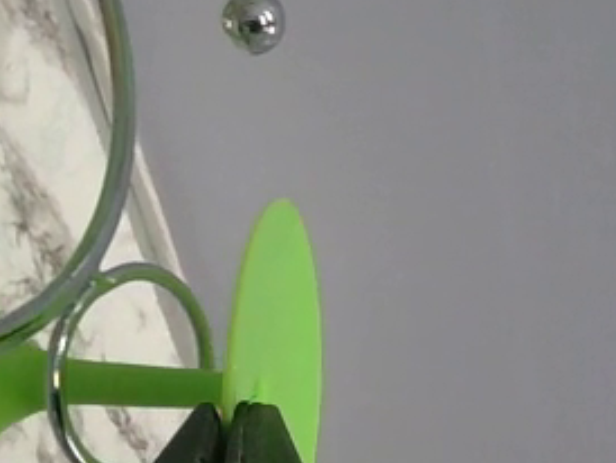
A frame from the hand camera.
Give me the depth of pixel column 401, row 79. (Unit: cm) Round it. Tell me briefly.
The distance from the camera to pixel column 401, row 79 is 52 cm.
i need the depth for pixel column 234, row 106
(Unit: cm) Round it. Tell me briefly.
Pixel column 234, row 106 lies at roughly 56 cm from the camera.
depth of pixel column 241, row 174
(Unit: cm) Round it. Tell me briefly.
The camera is separated from pixel column 241, row 174 by 59 cm.
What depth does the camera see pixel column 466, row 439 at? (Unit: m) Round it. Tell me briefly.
The estimated depth of pixel column 466, row 439 from the camera is 0.63 m.
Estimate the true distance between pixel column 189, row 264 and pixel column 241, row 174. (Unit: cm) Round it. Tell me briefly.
Pixel column 241, row 174 lies at a distance from pixel column 189, row 264 of about 9 cm.
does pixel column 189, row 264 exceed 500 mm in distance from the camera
yes
